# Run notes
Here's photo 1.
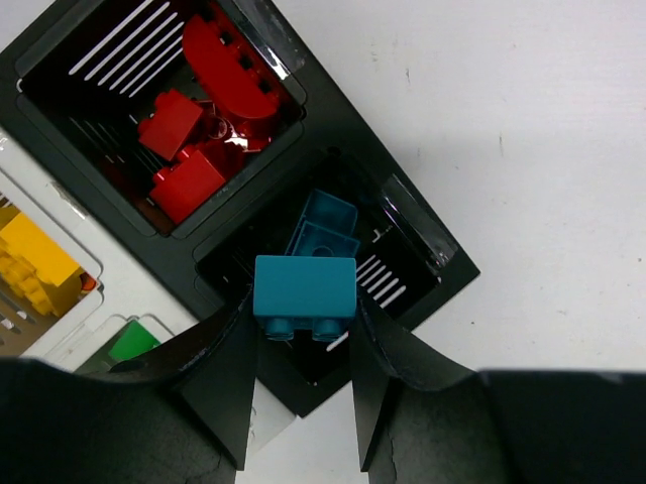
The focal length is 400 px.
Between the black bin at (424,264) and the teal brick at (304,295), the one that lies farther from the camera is the black bin.
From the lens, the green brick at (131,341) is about 0.169 m away.
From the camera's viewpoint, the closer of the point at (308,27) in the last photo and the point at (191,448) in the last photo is the point at (191,448) in the last photo.
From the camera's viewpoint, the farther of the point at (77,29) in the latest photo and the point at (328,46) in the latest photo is the point at (328,46) in the latest photo.
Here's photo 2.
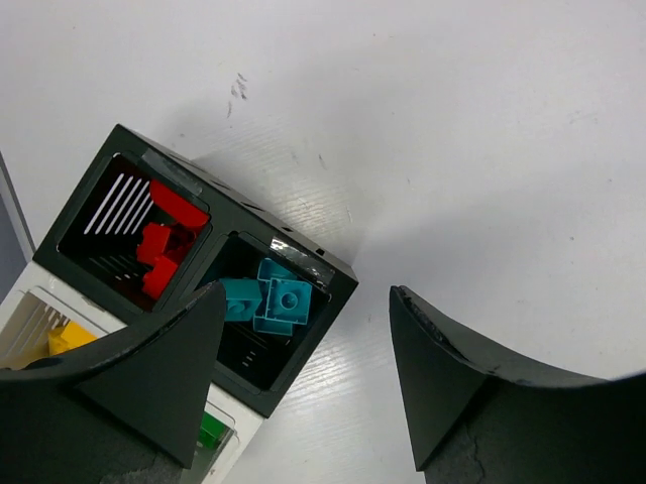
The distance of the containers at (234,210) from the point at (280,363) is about 0.113 m.
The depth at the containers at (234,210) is 0.252 m.
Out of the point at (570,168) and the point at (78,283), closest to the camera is the point at (78,283).
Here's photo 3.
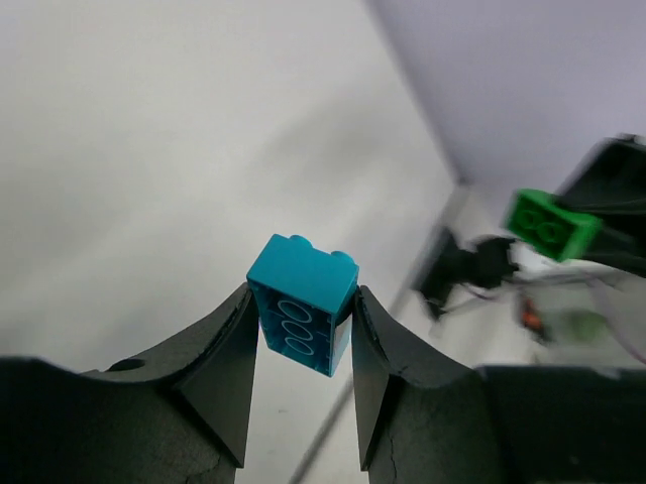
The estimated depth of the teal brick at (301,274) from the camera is 0.126 m.
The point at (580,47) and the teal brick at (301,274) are 0.795 m apart.
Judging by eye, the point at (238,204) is 0.449 m from the camera.
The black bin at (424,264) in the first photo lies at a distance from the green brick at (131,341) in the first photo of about 0.132 m.
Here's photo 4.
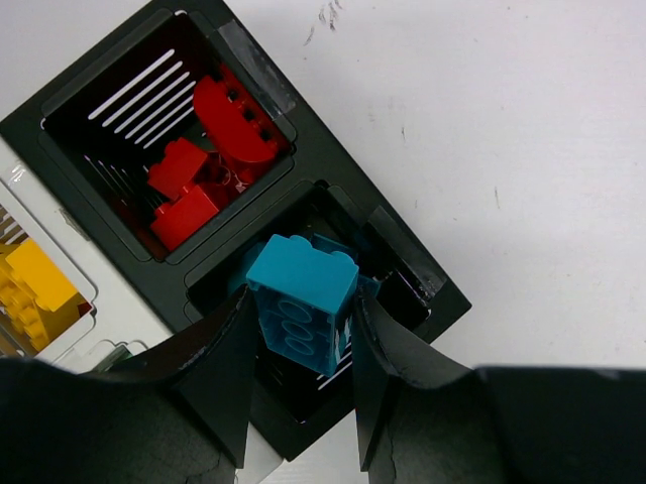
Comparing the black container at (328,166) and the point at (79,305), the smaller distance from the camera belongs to the black container at (328,166).
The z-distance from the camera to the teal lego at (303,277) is 0.128 m.
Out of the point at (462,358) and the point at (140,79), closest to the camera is the point at (140,79).
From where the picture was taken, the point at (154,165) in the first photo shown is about 0.216 m away.
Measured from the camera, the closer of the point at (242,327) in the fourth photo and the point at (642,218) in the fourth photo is the point at (242,327) in the fourth photo.
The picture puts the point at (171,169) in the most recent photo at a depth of 0.213 m.
